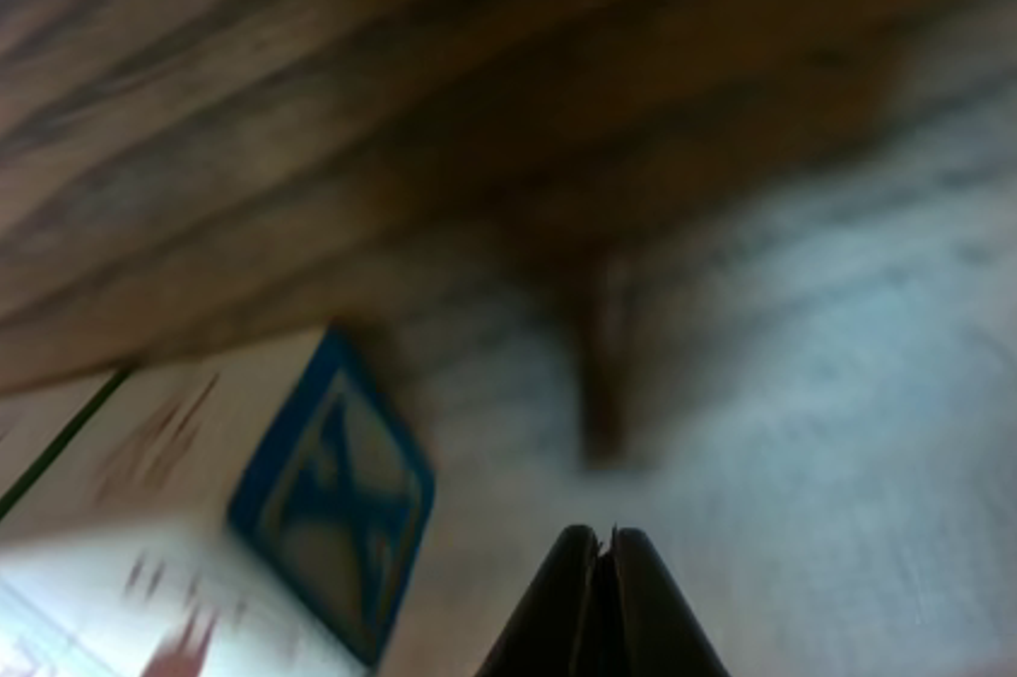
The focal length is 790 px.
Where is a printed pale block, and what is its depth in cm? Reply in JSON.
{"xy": [203, 548], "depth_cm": 7.4}
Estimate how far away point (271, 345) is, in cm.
9.4
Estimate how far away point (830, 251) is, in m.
0.082
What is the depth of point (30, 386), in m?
0.103
